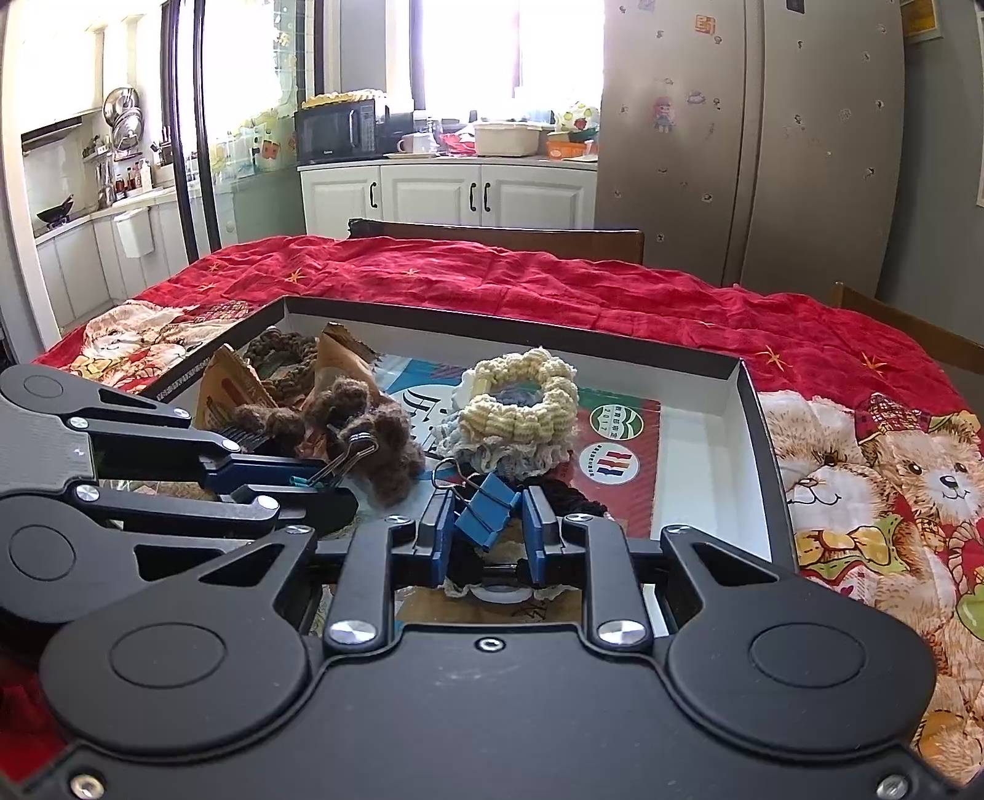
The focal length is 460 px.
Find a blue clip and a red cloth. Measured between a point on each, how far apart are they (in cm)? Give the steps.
Blue clip: at (484, 506), depth ≈ 13.6 cm
Red cloth: at (553, 277), depth ≈ 44.8 cm
Offset across the image ≈ 16.0 cm
Depth offset = 44.8 - 13.6 = 31.2 cm
Straight-line distance = sqrt(offset across the image^2 + depth offset^2) = sqrt(16.0^2 + 31.2^2) = 35.1 cm
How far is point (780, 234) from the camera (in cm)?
102.9
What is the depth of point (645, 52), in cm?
91.7
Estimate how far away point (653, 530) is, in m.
0.18
